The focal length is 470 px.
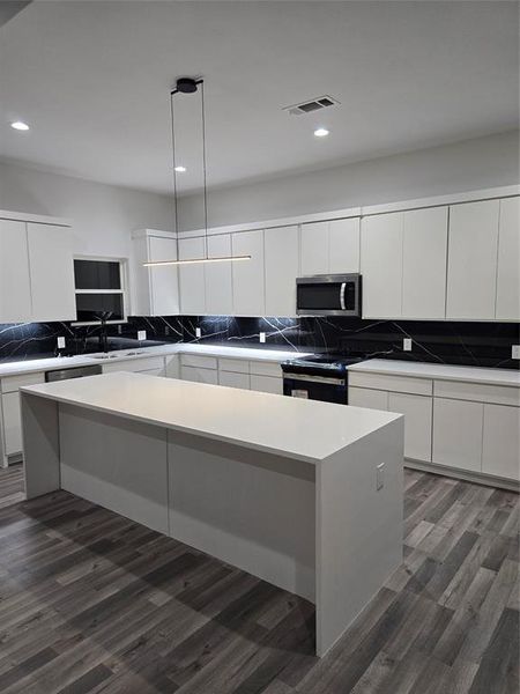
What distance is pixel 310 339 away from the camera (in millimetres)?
5320

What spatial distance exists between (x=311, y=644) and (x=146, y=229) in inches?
195

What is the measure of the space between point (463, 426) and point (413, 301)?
3.82 ft

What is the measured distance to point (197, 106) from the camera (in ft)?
10.8

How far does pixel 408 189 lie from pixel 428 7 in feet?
7.80

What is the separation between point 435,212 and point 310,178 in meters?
1.66

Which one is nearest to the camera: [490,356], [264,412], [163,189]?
[264,412]

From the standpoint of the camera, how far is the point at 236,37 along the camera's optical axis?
241 cm

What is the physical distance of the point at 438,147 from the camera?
4.24 meters

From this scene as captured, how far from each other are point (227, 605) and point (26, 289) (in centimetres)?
356

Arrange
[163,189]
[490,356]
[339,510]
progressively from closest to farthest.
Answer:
[339,510] < [490,356] < [163,189]

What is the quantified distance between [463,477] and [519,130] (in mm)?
2854

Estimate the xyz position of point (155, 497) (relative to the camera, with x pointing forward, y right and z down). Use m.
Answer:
(3.04, -0.68, 0.98)

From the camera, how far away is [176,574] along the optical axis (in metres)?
2.60

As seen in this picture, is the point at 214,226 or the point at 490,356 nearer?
the point at 490,356

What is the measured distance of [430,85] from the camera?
9.76 feet

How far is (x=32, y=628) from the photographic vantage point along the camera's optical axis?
219 cm

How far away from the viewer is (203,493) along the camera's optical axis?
2.74 metres

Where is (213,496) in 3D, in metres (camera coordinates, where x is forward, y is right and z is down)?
(2.70, -0.27, 0.86)

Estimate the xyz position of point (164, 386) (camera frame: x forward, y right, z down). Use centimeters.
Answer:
(341, -70, 29)

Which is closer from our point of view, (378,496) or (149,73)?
(378,496)

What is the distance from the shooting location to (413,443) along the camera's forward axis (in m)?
3.99

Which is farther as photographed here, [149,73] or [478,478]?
[478,478]
